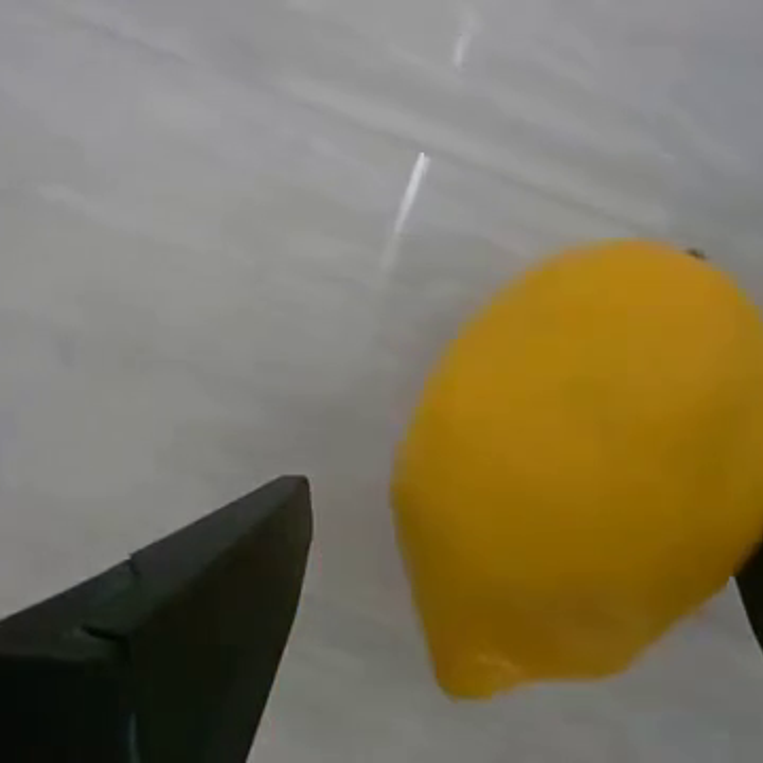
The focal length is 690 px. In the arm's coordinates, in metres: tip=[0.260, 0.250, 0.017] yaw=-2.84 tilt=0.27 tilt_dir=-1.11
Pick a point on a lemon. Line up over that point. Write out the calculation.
Lemon: pixel (596, 456)
Going straight down, the gripper lands at: (528, 501)
Offset right in the image ~ 0.007 m
Offset up in the image ~ 0.012 m
Image right, in the arm's axes = (cos(yaw), sin(yaw)) = (cos(-2.84), sin(-2.84)) = (-0.955, -0.297)
Image up, in the arm's axes = (-sin(yaw), cos(yaw)) = (0.297, -0.955)
Move = offset right * image right + offset up * image up = 0.007 * (-0.955, -0.297) + 0.012 * (0.297, -0.955) = (-0.003, -0.014) m
Goal = tip + move = (0.260, 0.250) + (-0.003, -0.014) = (0.257, 0.236) m
Length of the move = sqrt((-0.003)**2 + (-0.014)**2) = 0.014 m
Lined up to begin with (within 0.02 m)? 0.014 < 0.02, so yes
